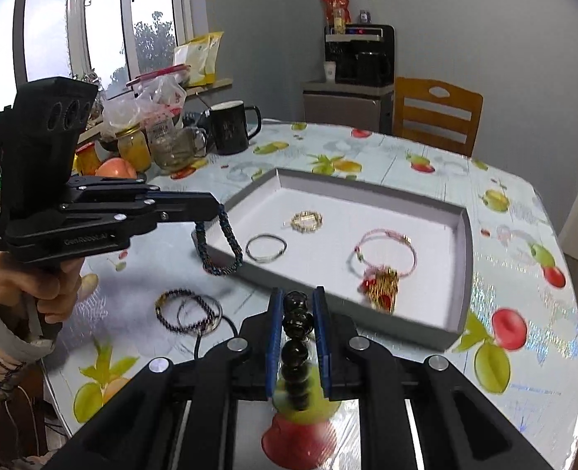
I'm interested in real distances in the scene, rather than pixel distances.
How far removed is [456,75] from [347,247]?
50.49 inches

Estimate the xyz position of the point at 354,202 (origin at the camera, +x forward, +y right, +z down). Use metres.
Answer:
(0.358, 0.094, -0.047)

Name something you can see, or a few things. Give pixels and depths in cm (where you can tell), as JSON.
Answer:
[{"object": "black large-bead bracelet", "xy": [297, 356]}, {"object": "pink cord bracelet", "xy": [386, 248]}, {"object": "gold bead bracelet", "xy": [307, 220]}, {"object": "black mug", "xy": [230, 126], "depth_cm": 51.9}, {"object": "grey shallow tray", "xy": [466, 253], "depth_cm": 22.7}, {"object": "dark blue beaded bracelet", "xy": [220, 248]}]

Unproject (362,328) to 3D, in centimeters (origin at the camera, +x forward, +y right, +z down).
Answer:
(21.0, 6.5, 8.3)

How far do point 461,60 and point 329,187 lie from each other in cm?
122.1

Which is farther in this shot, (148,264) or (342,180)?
(342,180)

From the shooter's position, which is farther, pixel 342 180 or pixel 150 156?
pixel 150 156

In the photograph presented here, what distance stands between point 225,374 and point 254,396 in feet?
0.037

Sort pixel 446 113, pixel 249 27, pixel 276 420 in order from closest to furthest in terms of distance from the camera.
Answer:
pixel 276 420
pixel 446 113
pixel 249 27

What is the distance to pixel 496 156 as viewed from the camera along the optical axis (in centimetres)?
98.5

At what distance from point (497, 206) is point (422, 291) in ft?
0.894

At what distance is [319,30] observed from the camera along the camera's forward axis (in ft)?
3.738

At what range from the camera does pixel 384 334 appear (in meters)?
0.203

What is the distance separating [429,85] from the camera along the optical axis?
86.4 centimetres

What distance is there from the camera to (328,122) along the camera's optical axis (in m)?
1.133

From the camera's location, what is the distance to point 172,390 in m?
0.059

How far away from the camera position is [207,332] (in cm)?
21.9

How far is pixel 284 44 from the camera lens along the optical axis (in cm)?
127.4
